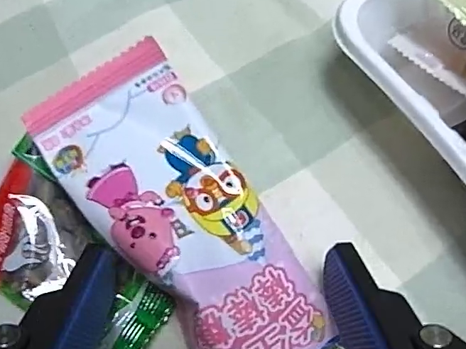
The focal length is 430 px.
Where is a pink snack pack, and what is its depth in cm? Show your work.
Pixel: (127, 143)
Opposite edges: (146, 273), (261, 204)
Size in pixels = √((261 − 146)² + (273 − 204)²) = 134 px
Real size ≈ 3.9 cm
Distance from the camera = focal length × real size ÷ size in pixels = 430 × 3.9 ÷ 134 = 12.5 cm
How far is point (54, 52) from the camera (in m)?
0.20
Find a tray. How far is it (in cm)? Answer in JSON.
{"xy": [371, 15], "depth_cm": 16.3}
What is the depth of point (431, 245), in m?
0.14
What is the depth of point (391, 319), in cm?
8.0
